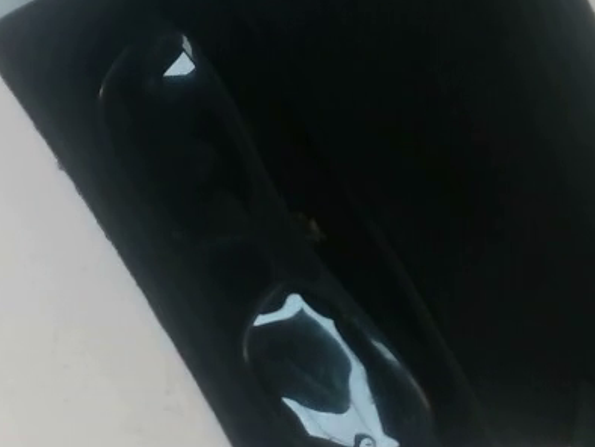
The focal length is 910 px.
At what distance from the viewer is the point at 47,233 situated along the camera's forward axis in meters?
0.274

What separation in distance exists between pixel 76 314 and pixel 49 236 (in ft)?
0.081

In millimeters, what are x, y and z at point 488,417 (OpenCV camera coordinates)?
(51, 52, 242)

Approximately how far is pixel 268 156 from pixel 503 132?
6.1 centimetres

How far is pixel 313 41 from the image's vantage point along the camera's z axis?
0.240 metres

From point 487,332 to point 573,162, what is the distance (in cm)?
4.9

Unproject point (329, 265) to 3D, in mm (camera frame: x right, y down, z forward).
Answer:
(9, 11, 243)

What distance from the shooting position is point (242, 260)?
0.795 ft

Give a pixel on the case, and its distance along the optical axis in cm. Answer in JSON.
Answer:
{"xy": [502, 118], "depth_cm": 23.6}

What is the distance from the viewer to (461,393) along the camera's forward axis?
0.243 m

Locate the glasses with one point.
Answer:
[262, 284]

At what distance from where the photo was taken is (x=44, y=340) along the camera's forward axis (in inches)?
10.80

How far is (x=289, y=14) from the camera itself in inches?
9.44

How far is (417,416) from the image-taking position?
24.4 centimetres

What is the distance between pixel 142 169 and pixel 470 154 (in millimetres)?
85

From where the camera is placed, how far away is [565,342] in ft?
0.775
